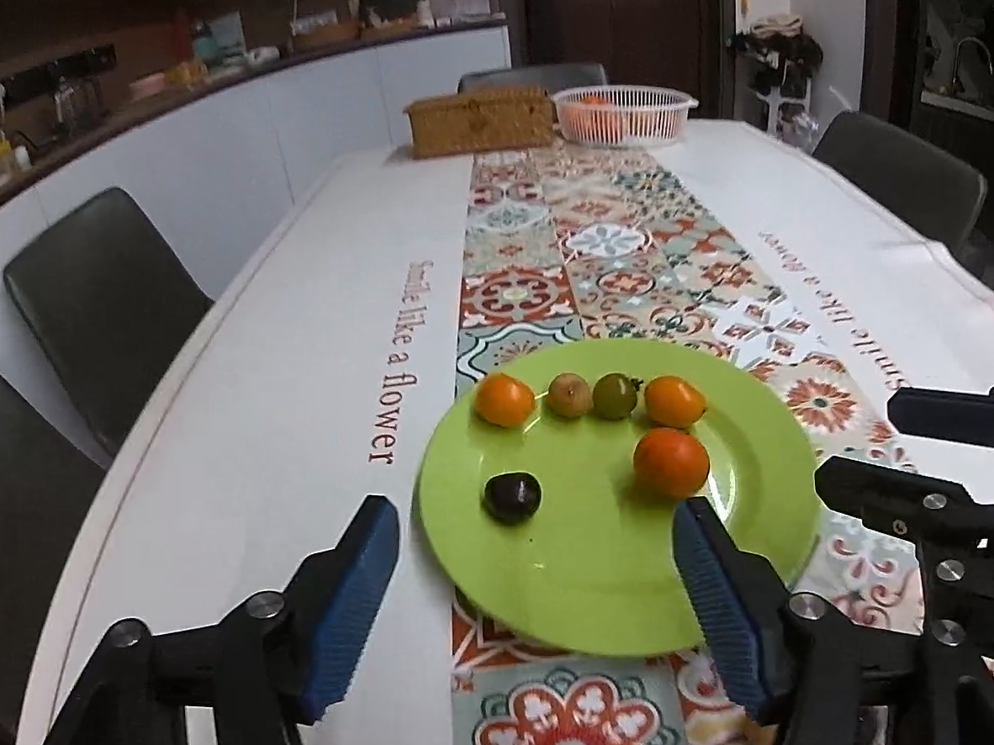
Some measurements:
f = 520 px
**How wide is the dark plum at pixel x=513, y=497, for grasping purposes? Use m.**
~0.029 metres.

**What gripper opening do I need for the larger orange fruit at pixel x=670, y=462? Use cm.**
~4.1 centimetres.

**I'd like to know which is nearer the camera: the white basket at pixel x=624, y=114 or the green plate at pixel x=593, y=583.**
The green plate.

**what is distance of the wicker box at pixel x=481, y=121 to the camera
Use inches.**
~32.5 inches.

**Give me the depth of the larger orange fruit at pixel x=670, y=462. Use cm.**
~25.1 centimetres.

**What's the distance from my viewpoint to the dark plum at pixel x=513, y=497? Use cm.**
~25.4 centimetres.

